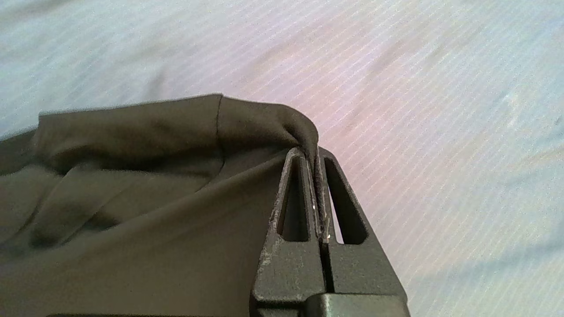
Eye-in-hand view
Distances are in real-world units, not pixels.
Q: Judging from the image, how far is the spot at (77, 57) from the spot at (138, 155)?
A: about 75 mm
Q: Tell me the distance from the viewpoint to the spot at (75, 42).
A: about 181 mm
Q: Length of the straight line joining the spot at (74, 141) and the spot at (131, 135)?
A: about 31 mm
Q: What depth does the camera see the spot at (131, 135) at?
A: about 168 mm
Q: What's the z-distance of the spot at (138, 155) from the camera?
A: about 173 mm
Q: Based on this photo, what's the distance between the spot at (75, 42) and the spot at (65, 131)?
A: about 62 mm
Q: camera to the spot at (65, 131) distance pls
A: about 163 mm
